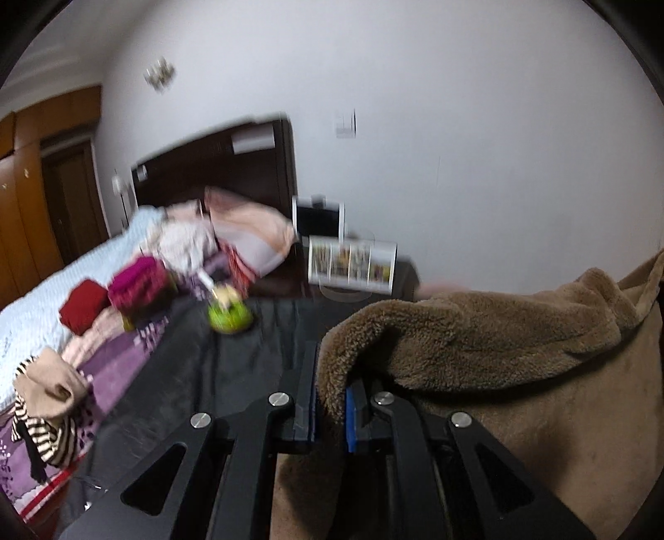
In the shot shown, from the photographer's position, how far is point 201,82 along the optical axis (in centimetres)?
102.0

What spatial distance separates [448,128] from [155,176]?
6.449ft

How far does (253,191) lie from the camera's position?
1.164 m

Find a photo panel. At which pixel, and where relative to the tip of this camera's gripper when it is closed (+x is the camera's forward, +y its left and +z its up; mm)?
(352, 268), offset (688, -84, 84)

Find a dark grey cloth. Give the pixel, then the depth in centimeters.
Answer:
(216, 365), 31.8 centimeters

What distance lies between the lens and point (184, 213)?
1305 mm

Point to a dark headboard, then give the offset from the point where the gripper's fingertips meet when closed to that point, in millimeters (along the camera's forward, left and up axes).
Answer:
(216, 166), offset (1078, 609, 678)

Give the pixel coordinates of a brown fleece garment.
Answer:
(489, 340)

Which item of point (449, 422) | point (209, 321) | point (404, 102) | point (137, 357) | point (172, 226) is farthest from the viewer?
point (172, 226)

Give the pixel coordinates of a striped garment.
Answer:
(58, 441)

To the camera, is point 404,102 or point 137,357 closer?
point 137,357

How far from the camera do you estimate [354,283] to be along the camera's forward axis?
82.4 centimetres

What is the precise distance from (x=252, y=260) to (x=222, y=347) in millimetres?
657

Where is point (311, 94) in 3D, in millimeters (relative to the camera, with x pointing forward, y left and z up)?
(858, 67, 791)

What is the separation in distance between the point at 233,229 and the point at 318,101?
0.691 metres

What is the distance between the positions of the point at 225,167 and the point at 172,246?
0.499 m

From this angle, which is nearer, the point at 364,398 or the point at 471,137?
the point at 364,398

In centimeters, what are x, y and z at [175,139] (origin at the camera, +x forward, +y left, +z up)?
(130.1, 102.3, 97.5)

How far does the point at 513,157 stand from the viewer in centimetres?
64.5

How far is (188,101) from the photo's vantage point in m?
1.120

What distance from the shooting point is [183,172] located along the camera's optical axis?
135.3cm

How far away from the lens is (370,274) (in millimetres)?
801

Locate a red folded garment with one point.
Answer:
(83, 305)
